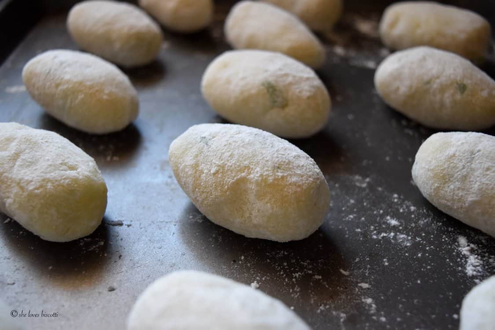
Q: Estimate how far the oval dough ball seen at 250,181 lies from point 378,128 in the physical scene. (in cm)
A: 10.4
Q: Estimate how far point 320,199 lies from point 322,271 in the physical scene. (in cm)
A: 2.8
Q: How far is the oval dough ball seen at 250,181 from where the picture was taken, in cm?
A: 27.6
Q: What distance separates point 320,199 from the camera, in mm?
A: 280
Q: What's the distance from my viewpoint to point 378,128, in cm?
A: 35.5
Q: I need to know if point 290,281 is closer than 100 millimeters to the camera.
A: no
